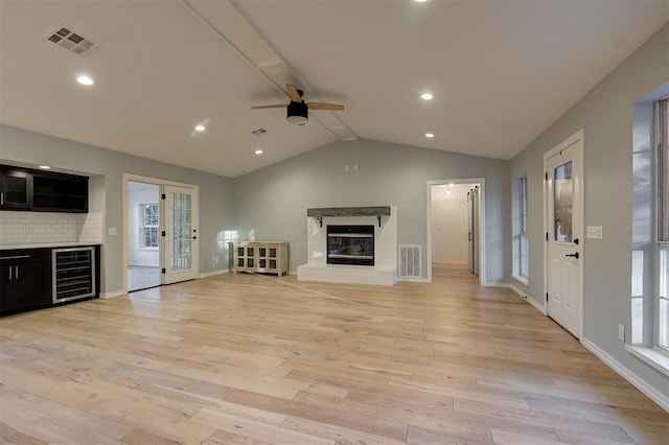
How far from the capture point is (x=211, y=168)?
7141 millimetres

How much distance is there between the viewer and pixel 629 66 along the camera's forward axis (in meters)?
2.32

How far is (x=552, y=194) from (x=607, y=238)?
4.85 feet

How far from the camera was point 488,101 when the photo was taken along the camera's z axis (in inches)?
141

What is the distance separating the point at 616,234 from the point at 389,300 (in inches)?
117

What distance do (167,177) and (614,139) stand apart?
685 centimetres

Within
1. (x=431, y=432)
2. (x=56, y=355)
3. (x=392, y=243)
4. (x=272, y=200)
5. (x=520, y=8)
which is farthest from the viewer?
(x=272, y=200)

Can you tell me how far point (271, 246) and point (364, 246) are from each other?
2.22 metres

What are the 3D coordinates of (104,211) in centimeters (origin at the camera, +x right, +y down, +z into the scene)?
(-387, -18, 518)

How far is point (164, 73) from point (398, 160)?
4.57 m

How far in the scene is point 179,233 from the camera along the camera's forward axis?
666cm

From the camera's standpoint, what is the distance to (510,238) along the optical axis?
5.80 meters

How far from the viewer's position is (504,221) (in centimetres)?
595

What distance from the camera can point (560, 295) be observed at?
359 centimetres

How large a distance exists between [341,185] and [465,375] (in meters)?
5.18

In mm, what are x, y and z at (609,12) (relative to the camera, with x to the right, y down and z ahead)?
(1723, -1318, 1932)

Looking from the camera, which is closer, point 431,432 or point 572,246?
point 431,432

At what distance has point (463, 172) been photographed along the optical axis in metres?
6.20

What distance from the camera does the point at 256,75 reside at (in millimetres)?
3756

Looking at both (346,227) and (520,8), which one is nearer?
(520,8)

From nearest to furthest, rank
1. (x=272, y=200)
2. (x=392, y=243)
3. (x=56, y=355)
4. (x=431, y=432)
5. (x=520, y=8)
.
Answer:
(x=431, y=432) < (x=520, y=8) < (x=56, y=355) < (x=392, y=243) < (x=272, y=200)

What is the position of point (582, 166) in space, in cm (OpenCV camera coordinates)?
(245, -55, 304)

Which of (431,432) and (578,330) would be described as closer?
(431,432)
